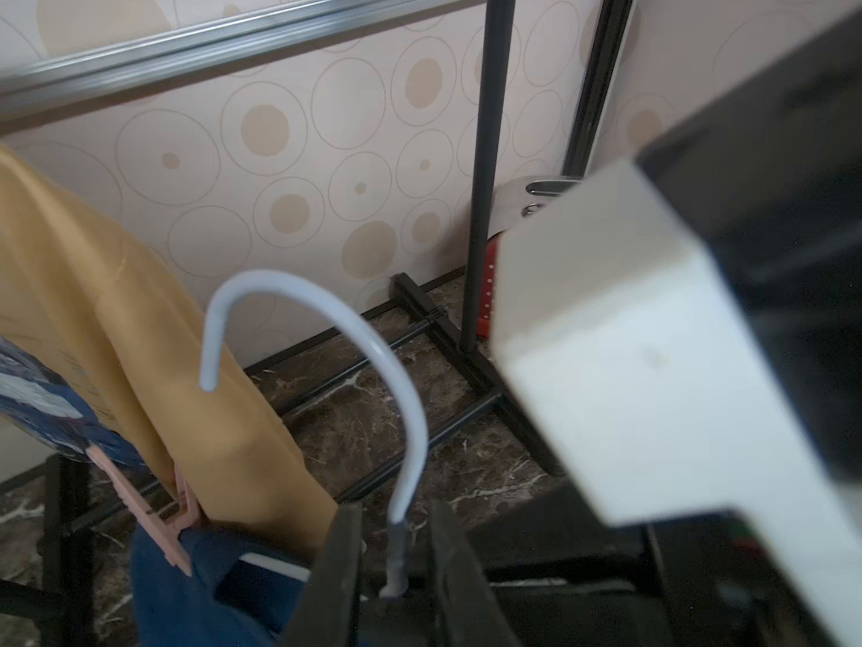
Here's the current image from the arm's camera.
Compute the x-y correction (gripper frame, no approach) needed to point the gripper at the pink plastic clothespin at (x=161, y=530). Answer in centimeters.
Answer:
You'd move 11.3 centimeters to the left and 8.9 centimeters down.
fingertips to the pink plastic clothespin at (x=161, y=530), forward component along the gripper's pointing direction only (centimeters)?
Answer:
I'd say 5.9 centimeters.
